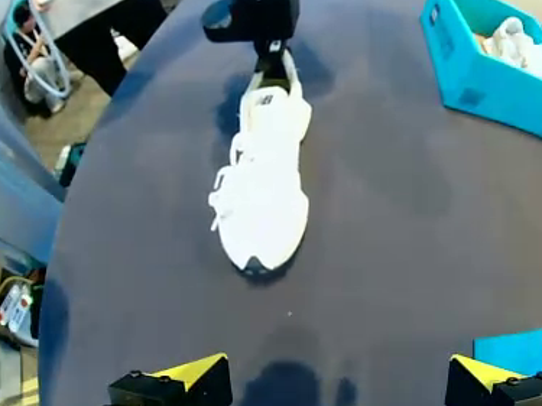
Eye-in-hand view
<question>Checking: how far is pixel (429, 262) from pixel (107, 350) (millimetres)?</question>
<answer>~453 millimetres</answer>
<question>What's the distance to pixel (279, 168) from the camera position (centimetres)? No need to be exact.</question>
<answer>~34 centimetres</answer>
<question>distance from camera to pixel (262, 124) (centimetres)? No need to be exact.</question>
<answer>~36 centimetres</answer>
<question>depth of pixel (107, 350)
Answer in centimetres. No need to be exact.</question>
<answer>~33 centimetres</answer>
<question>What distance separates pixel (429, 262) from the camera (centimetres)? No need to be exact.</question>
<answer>~35 centimetres</answer>
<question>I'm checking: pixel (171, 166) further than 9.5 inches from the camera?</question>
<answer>Yes</answer>
